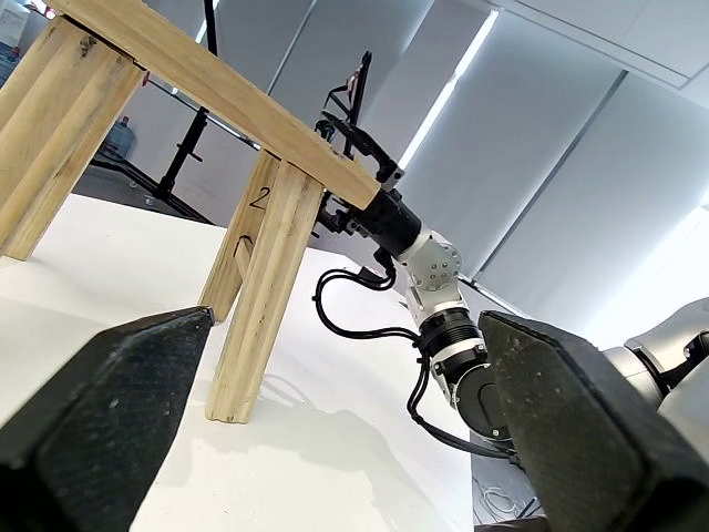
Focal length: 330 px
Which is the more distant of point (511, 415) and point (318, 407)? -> Between point (511, 415) and point (318, 407), the greater distance from the camera belongs to point (318, 407).
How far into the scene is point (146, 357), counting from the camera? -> The range from the camera to point (146, 357) is 0.068m.
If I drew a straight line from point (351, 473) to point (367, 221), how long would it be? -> A string stretched from point (351, 473) to point (367, 221) would measure 0.252m.
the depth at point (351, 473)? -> The z-distance from the camera to point (351, 473) is 0.325m.
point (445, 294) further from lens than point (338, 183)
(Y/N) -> Y
